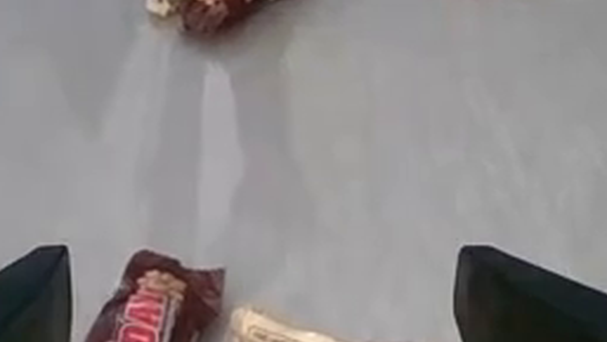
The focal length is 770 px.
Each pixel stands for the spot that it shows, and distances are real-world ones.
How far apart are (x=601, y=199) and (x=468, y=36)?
132mm

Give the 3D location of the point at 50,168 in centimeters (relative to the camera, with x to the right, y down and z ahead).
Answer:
(-12.2, -0.1, 35.6)

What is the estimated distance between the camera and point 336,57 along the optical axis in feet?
1.37

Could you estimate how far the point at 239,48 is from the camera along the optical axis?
16.92 inches

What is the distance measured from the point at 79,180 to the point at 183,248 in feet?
0.23

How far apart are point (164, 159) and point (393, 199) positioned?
107 millimetres

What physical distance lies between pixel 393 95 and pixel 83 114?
0.16 m

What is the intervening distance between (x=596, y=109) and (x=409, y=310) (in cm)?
15.1

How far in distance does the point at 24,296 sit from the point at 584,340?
60 mm

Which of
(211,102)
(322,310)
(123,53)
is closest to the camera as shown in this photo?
(322,310)

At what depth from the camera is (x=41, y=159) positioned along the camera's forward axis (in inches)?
14.21

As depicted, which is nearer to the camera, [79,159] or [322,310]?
[322,310]

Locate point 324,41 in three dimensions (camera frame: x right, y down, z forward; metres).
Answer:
(0.010, -0.072, 0.430)

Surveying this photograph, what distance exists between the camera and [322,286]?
299mm

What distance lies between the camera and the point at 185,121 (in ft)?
1.25

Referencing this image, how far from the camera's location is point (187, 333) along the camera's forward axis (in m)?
0.27

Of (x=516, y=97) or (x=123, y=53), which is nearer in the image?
(x=516, y=97)

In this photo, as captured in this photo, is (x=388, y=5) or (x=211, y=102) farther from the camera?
(x=388, y=5)

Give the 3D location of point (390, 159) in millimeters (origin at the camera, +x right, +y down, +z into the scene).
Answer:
(38, -5, 354)

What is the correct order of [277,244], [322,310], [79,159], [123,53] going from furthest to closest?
[123,53] > [79,159] > [277,244] > [322,310]

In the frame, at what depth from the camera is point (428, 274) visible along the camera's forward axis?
303 millimetres

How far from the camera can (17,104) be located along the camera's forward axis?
1.299 ft

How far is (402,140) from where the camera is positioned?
14.32 inches
